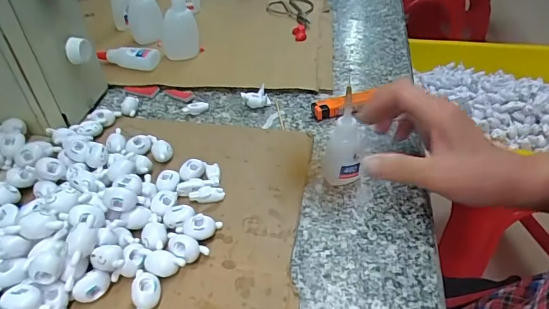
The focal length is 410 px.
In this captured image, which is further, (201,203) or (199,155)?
(199,155)

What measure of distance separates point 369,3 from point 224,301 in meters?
0.561

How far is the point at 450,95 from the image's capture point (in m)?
0.824

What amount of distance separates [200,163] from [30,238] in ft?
0.460

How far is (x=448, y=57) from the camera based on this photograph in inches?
37.68

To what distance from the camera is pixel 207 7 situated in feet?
2.369

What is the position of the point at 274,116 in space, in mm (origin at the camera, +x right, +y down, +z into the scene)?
(0, -41, 440)

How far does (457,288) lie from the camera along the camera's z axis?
0.460 metres

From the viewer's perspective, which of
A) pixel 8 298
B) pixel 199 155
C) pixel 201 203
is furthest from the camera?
pixel 199 155

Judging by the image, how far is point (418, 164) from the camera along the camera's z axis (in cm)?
30.5

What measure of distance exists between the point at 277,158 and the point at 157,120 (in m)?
0.150

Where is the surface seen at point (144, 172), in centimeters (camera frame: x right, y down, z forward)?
(-11.4, 1.6, 35.7)

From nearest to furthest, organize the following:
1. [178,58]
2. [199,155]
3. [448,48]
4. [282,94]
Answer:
[199,155]
[282,94]
[178,58]
[448,48]

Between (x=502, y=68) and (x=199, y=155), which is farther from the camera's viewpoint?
(x=502, y=68)

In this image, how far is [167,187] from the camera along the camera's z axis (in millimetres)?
342

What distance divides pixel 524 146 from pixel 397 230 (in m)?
0.544

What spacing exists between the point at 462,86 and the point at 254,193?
0.660 m

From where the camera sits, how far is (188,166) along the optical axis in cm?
35.7

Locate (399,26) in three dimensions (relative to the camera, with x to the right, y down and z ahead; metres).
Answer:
(0.184, -0.188, 0.600)

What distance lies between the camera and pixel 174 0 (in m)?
0.492

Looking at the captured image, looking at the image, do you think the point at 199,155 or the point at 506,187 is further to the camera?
the point at 199,155

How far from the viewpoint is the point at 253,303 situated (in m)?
0.272
